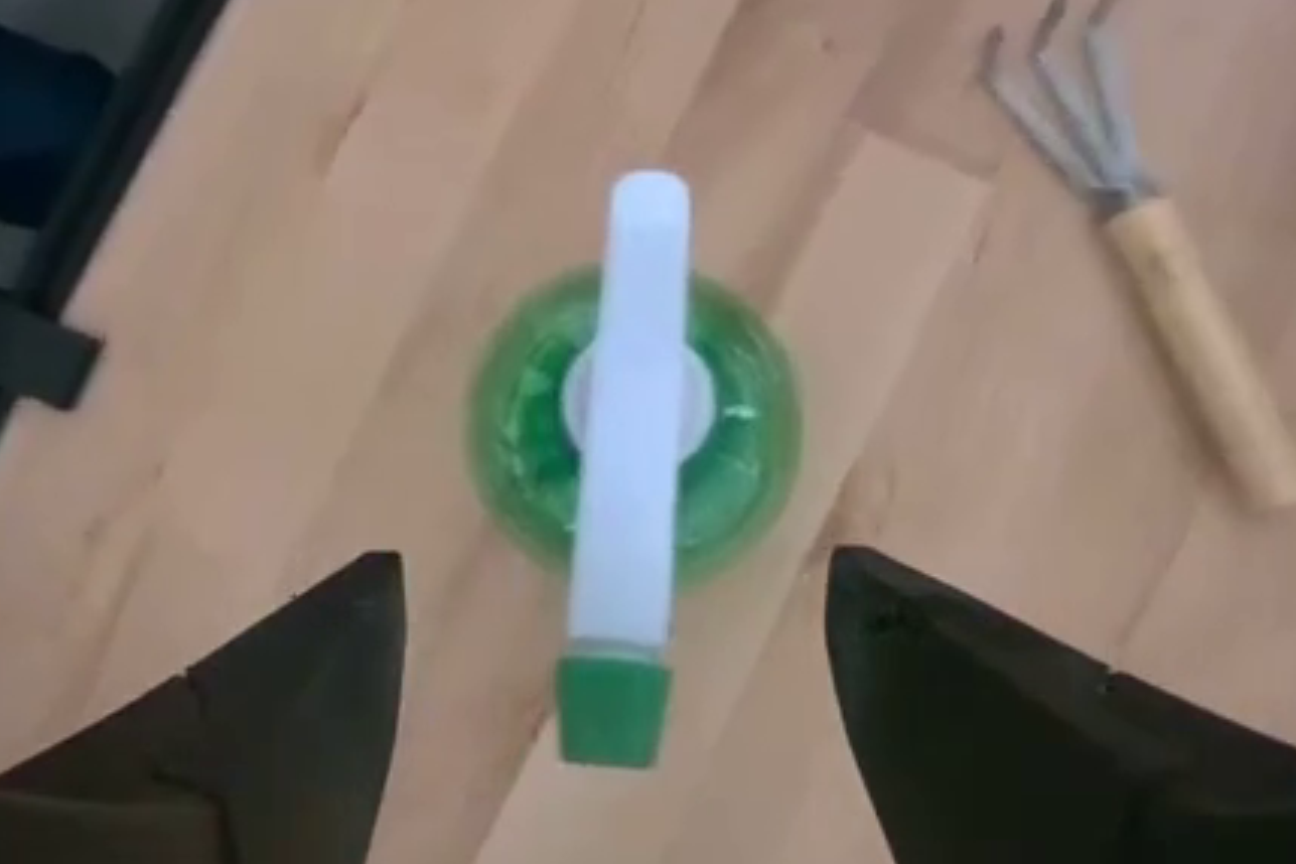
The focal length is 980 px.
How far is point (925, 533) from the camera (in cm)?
28.7
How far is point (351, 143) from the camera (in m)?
0.31
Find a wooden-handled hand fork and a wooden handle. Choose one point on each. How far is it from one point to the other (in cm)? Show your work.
Wooden-handled hand fork: at (1086, 134), depth ≈ 29.1 cm
Wooden handle: at (1206, 345), depth ≈ 26.8 cm
Difference in the image plane ≈ 6.8 cm
Depth difference = 29.1 − 26.8 = 2.3 cm
Straight-line distance = √(difference in the image plane² + depth difference²) = √(6.8² + 2.3²) = 7.2 cm
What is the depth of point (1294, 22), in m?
0.29
